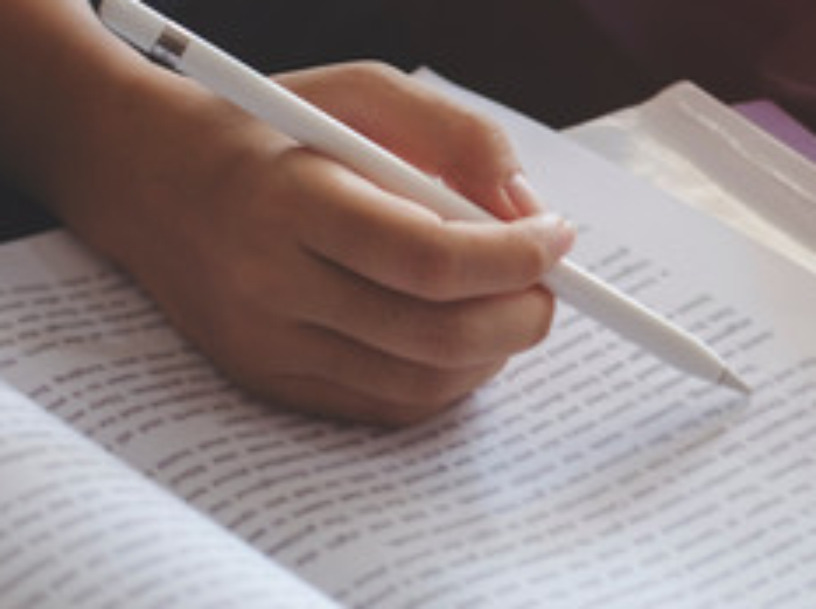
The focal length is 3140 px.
Prompt: Give an estimate of the overall length of the white stylus.
Response: It's about 16.7 cm long.

